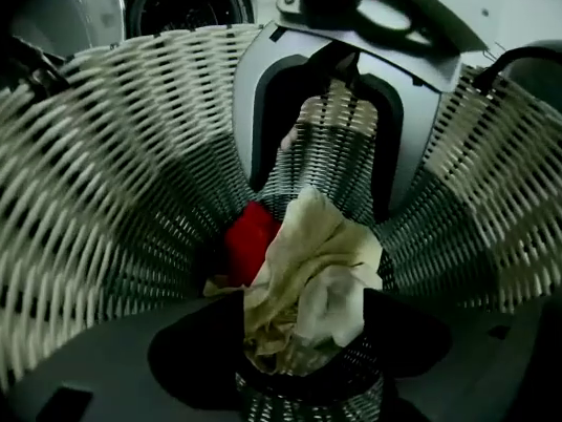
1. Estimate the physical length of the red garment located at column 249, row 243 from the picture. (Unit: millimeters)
around 144 millimeters
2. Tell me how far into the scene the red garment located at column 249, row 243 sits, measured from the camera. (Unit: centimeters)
around 24.7 centimeters
